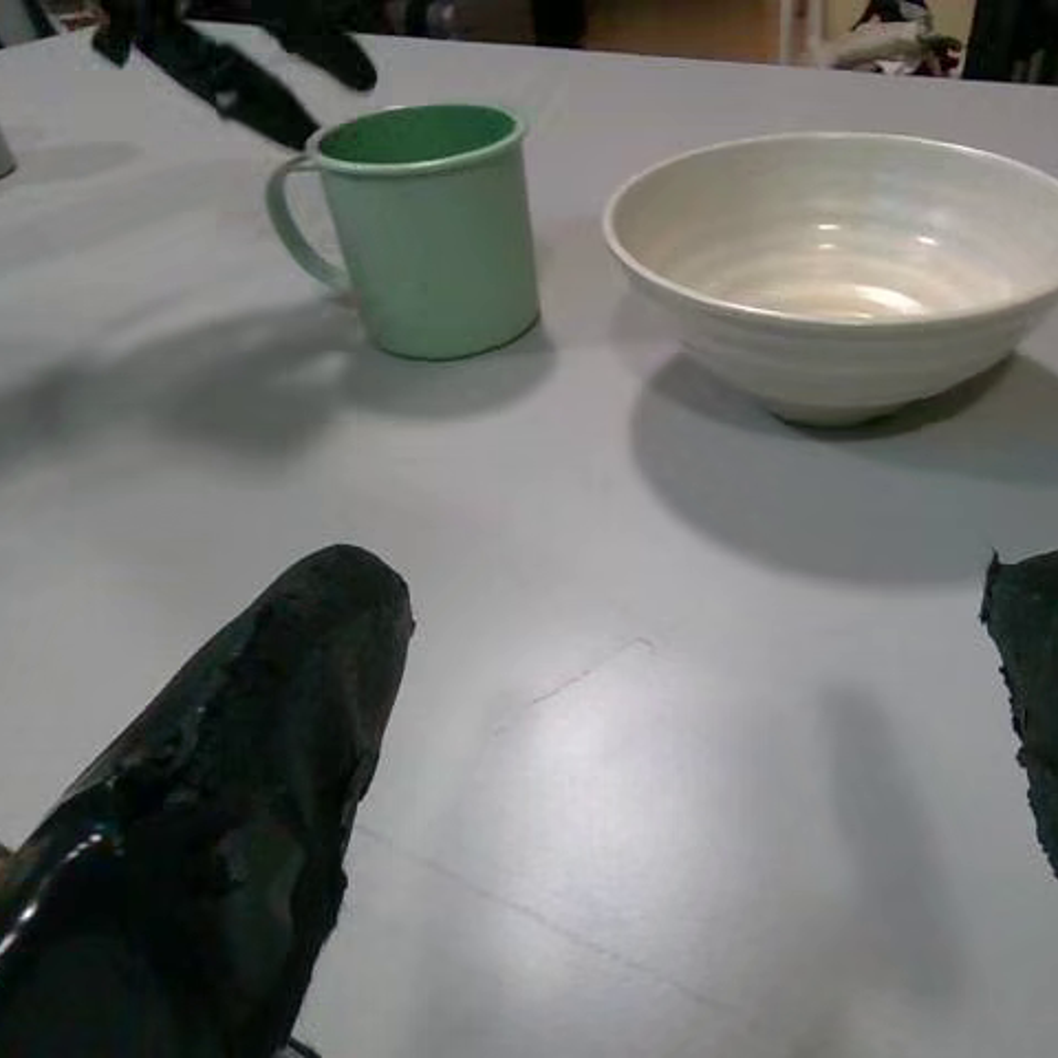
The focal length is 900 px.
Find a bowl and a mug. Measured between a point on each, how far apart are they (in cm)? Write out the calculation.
Bowl: pixel (843, 274), depth ≈ 35.1 cm
Mug: pixel (426, 181), depth ≈ 32.4 cm
Offset across the image ≈ 16.0 cm
Depth offset = 35.1 - 32.4 = 2.7 cm
Total distance = √(offset across the image² + depth offset²) = √(16.0² + 2.7²) = 16.2 cm
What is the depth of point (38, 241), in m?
0.496
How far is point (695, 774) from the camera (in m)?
0.215
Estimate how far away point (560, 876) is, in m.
0.199
